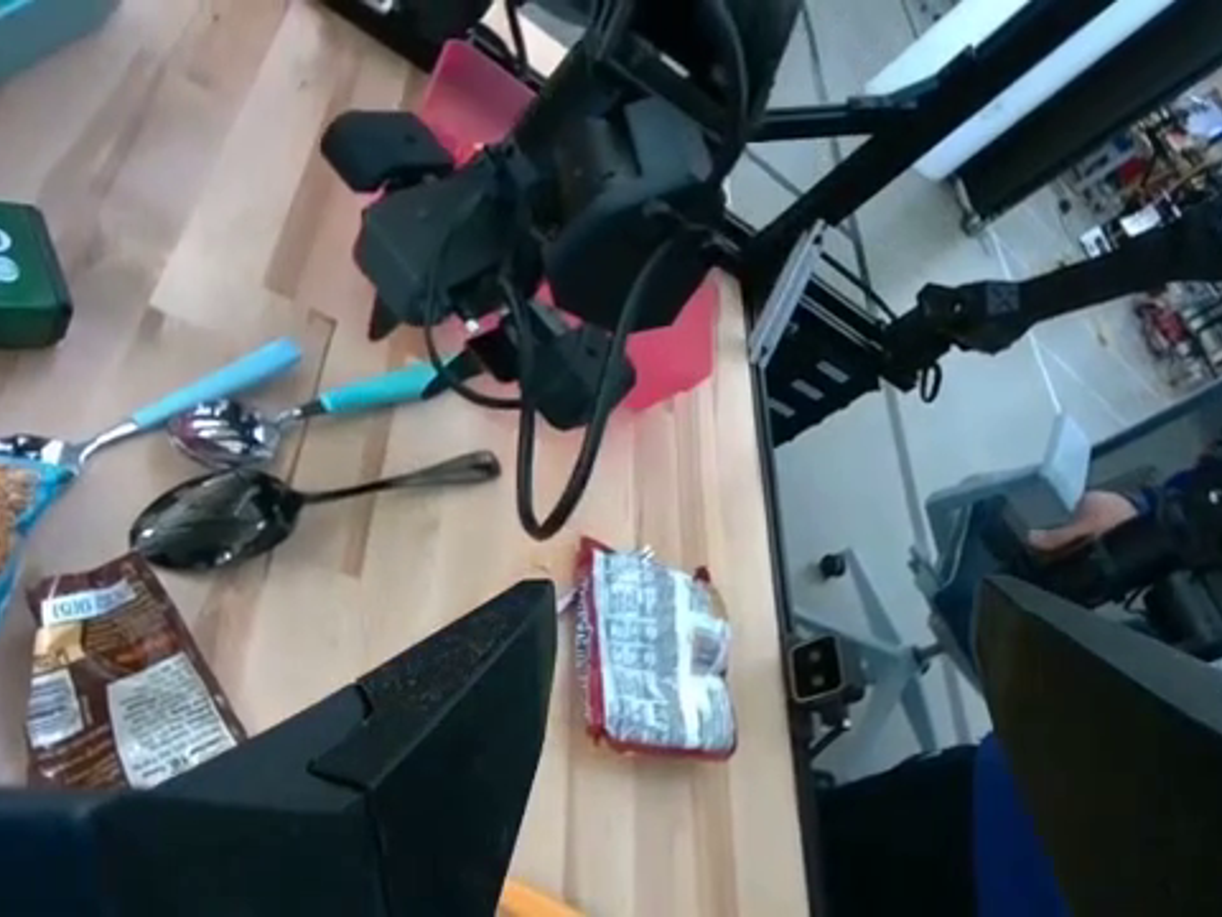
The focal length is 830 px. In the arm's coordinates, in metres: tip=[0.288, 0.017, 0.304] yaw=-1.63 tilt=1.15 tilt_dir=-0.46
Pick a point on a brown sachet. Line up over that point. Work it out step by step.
Brown sachet: pixel (131, 714)
Where the gripper would land: (154, 913)
Offset right in the image ≈ -0.035 m
Offset up in the image ≈ 0.063 m
Image right, in the arm's axes = (cos(yaw), sin(yaw)) = (cos(-1.63), sin(-1.63)) = (-0.059, -0.998)
Image up, in the arm's axes = (-sin(yaw), cos(yaw)) = (0.998, -0.059)
Move = offset right × image right + offset up × image up = -0.035 × (-0.059, -0.998) + 0.063 × (0.998, -0.059) = (0.065, 0.031) m
Goal = tip + move = (0.288, 0.017) + (0.065, 0.031) = (0.353, 0.048) m
Distance to move = √(0.065² + 0.031²) = 0.072 m
Lined up to begin with (within 0.02 m)? 0.072 ≥ 0.02, so no
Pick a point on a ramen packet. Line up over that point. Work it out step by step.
Ramen packet: pixel (650, 622)
Where the gripper would land: (154, 913)
Offset right in the image ≈ 0.207 m
Offset up in the image ≈ 0.177 m
Image right, in the arm's axes = (cos(yaw), sin(yaw)) = (cos(-1.63), sin(-1.63)) = (-0.059, -0.998)
Image up, in the arm's axes = (-sin(yaw), cos(yaw)) = (0.998, -0.059)
Move = offset right × image right + offset up × image up = 0.207 × (-0.059, -0.998) + 0.177 × (0.998, -0.059) = (0.164, -0.217) m
Goal = tip + move = (0.288, 0.017) + (0.164, -0.217) = (0.452, -0.200) m
Distance to move = √(0.164² + (-0.217)²) = 0.272 m
Lined up to begin with (within 0.02 m)? 0.272 ≥ 0.02, so no
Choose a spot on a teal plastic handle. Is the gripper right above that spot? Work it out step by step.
Teal plastic handle: pixel (276, 357)
Where the gripper would land: (154, 913)
Offset right in the image ≈ -0.036 m, ignoring height (the point only appears right of the landing spot because of the viewpoint)
Offset up in the image ≈ 0.256 m
Image right, in the arm's axes = (cos(yaw), sin(yaw)) = (cos(-1.63), sin(-1.63)) = (-0.059, -0.998)
Image up, in the arm's axes = (-sin(yaw), cos(yaw)) = (0.998, -0.059)
Move = offset right × image right + offset up × image up = -0.036 × (-0.059, -0.998) + 0.256 × (0.998, -0.059) = (0.258, 0.021) m
Goal = tip + move = (0.288, 0.017) + (0.258, 0.021) = (0.546, 0.038) m
Distance to move = √(0.258² + 0.021²) = 0.259 m
Lined up (within 0.02 m)? 0.259 ≥ 0.02, so no
